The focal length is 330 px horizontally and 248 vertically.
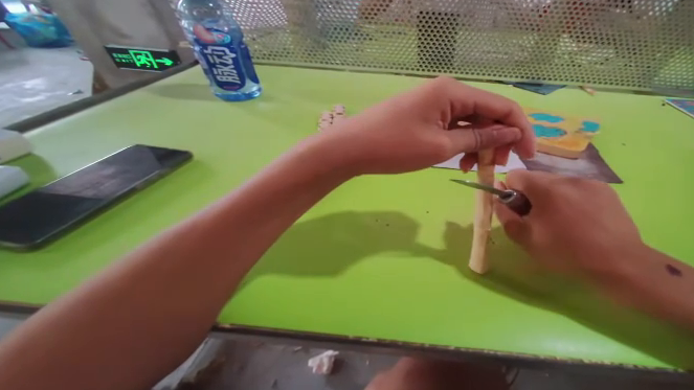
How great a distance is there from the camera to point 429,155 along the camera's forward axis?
171 millimetres

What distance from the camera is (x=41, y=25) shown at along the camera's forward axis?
4797 mm

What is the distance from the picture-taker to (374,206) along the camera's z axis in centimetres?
34.4

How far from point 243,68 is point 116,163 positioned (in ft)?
0.834

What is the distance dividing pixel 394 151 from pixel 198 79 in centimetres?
65.4

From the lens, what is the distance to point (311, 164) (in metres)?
0.185

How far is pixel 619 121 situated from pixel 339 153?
545mm

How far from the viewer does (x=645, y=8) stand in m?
0.541

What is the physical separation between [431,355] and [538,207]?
140 millimetres

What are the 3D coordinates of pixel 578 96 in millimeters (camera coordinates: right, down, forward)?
(451, -256, 543)

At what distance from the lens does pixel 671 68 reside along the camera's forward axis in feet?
1.784

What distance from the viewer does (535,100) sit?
0.531 m

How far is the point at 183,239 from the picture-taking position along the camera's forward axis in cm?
19.8

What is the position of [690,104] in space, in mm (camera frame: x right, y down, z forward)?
(678, -233, 499)

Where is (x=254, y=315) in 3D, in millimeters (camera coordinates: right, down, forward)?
(-62, 114, 291)

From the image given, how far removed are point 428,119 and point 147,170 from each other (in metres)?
0.345

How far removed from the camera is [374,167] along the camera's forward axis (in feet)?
0.601
